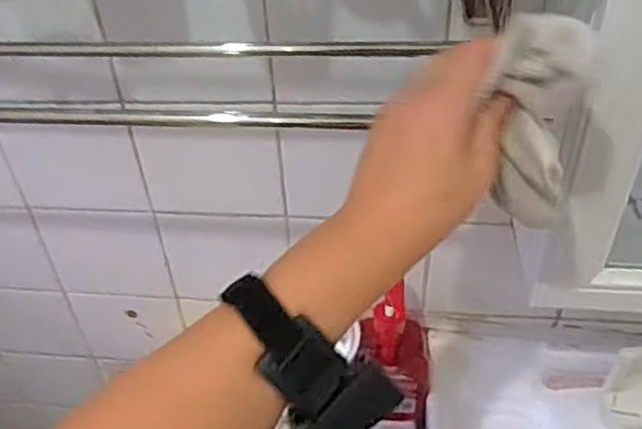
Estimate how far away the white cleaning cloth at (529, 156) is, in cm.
36.1
